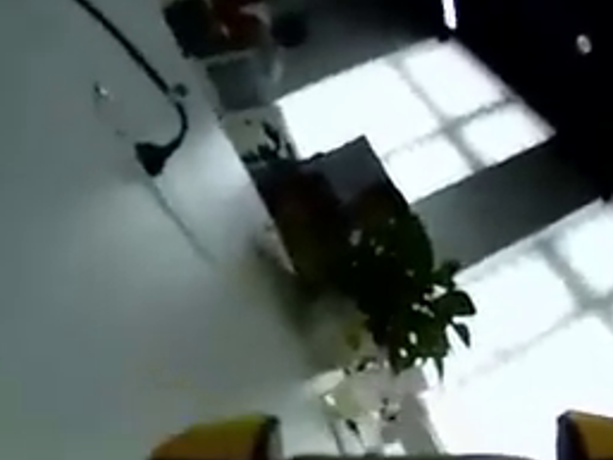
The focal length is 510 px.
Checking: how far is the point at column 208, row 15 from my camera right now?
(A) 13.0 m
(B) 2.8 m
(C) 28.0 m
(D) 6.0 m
B
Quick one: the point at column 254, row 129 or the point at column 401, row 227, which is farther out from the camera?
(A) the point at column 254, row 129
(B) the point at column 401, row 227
A
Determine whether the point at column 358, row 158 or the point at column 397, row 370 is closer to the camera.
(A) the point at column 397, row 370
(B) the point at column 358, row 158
A
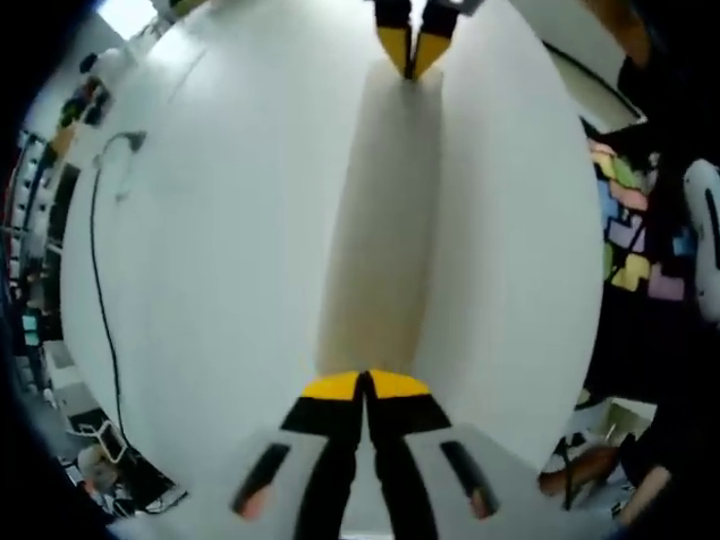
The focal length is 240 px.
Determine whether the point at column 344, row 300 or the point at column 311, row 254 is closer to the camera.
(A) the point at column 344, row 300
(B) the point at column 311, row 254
A
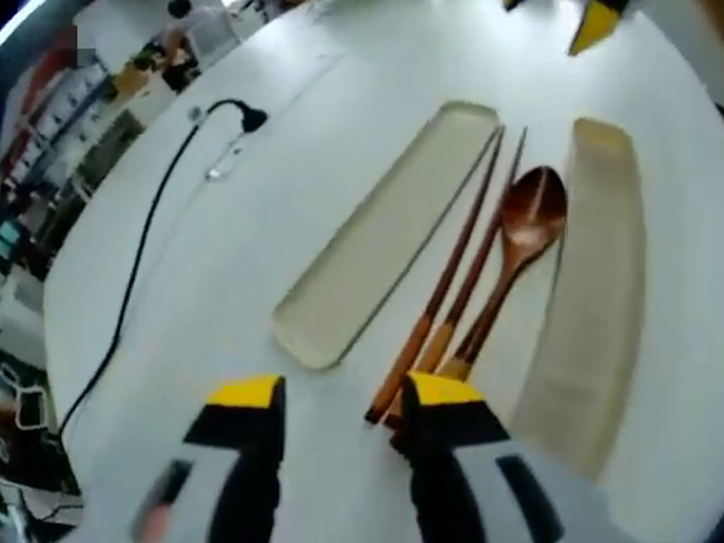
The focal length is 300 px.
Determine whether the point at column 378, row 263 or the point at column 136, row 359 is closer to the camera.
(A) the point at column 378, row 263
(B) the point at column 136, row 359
A
